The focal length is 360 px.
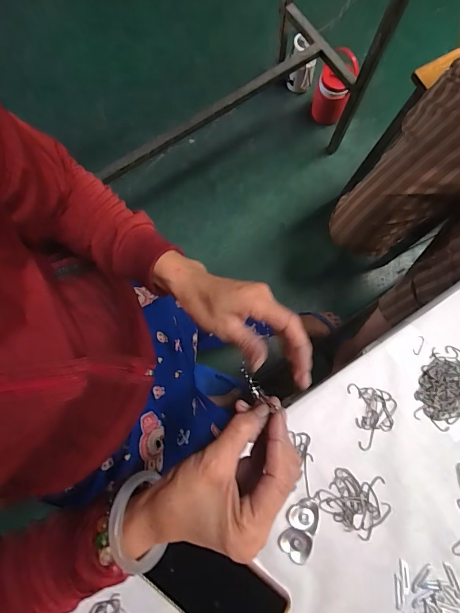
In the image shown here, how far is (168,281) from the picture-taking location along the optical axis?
34.3cm

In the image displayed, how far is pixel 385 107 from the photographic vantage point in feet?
4.23

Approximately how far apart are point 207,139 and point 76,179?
1.11m

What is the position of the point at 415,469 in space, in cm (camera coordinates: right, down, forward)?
(21.9, 18.7, 42.0)

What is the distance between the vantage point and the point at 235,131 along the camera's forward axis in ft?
4.41

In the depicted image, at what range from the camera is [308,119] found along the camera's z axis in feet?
4.47

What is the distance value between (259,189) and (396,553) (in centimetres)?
116.5

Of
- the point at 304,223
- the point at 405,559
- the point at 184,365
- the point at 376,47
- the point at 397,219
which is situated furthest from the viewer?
the point at 304,223

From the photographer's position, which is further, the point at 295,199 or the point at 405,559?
the point at 295,199

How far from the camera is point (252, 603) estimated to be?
0.41 m

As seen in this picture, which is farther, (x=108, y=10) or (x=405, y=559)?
(x=108, y=10)

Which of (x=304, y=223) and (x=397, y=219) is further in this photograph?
(x=304, y=223)

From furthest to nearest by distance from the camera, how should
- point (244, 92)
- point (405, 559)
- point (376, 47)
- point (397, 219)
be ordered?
1. point (244, 92)
2. point (376, 47)
3. point (397, 219)
4. point (405, 559)

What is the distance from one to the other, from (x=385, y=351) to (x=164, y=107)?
1248mm

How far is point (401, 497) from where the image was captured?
1.368 feet

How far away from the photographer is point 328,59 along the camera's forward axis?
1.01 meters

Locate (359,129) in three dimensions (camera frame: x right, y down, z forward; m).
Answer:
(0.523, -0.720, 1.335)

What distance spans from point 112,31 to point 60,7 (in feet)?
0.60

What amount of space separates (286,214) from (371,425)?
0.99m

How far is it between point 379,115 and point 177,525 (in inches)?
59.96

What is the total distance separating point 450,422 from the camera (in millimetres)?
424

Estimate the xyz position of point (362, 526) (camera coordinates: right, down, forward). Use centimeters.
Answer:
(15.2, 24.4, 41.4)

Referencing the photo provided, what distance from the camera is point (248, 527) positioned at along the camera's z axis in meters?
0.23
